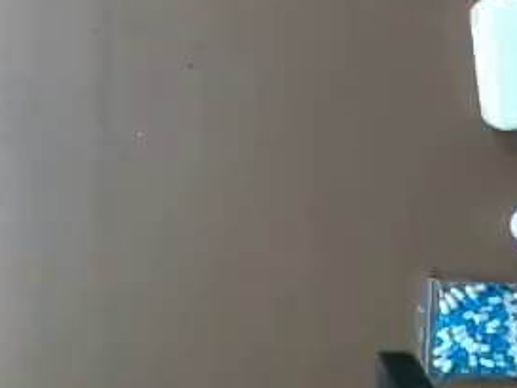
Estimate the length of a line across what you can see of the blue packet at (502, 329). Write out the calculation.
Actual size: about 8.3 cm
Edge pixels: (502, 282), (502, 377)
Size in the image = 377 - 282 = 95 px
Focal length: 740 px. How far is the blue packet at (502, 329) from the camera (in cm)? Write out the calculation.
Distance = focal length * actual size / size in the image = 740 * 8.3 / 95 = 64.7 cm
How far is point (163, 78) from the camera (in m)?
0.62
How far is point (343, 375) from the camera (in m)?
0.64
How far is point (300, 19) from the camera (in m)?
0.61
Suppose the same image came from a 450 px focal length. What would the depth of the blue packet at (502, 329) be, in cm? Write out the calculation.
Distance = focal length * actual size / size in the image = 450 * 8.3 / 95 = 39.3 cm
